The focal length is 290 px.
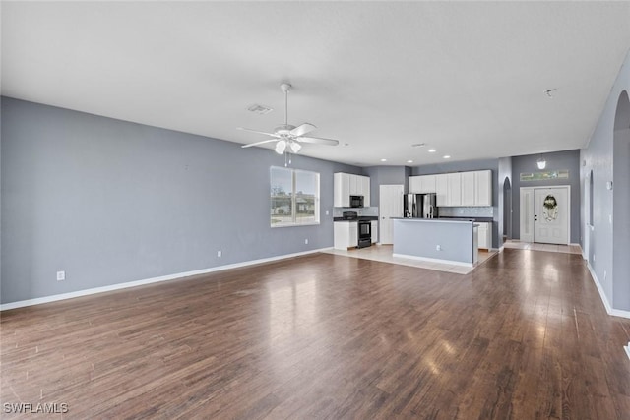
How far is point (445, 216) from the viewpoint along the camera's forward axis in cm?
935

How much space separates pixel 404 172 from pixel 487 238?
126 inches

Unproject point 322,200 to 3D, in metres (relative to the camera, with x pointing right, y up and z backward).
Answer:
(0.22, 0.29, -8.37)

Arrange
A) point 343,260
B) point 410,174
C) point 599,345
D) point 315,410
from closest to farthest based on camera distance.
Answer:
point 315,410
point 599,345
point 343,260
point 410,174

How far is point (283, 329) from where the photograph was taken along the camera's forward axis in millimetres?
3113

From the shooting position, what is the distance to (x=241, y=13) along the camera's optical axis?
6.75ft

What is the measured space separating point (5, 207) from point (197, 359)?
3438mm

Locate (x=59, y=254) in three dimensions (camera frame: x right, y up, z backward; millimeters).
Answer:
(-3614, -627, -4055)

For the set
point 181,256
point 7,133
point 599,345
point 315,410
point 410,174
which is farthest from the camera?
point 410,174

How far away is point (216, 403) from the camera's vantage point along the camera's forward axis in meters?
1.93

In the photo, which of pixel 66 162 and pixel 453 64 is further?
pixel 66 162

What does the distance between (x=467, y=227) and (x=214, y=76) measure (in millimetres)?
5774

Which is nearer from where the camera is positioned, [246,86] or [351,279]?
[246,86]

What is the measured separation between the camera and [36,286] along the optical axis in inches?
154

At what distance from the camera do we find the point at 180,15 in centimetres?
208

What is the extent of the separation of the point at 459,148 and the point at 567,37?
4.60 meters

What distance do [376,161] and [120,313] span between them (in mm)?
7315

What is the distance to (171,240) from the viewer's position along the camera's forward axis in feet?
17.1

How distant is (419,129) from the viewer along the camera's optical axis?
16.8 feet

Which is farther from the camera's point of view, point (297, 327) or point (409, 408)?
point (297, 327)

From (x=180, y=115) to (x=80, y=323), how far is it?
303 cm

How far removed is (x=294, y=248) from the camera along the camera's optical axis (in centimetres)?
751

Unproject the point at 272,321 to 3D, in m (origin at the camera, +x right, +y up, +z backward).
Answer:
(-0.50, -1.29, -3.33)
